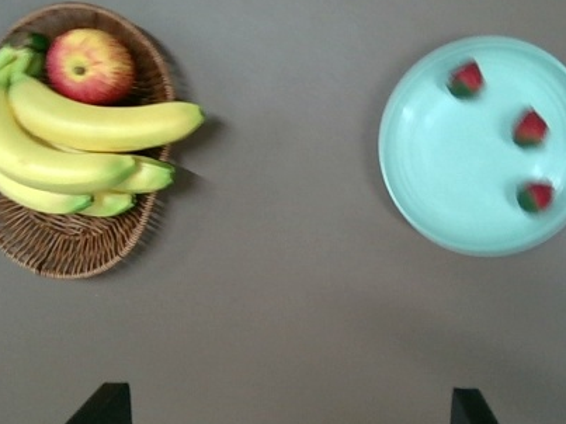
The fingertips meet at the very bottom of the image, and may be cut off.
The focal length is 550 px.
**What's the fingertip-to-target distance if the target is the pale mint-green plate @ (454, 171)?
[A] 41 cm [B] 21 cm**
A

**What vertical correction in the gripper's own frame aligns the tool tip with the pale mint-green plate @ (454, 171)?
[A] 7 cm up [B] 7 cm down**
A

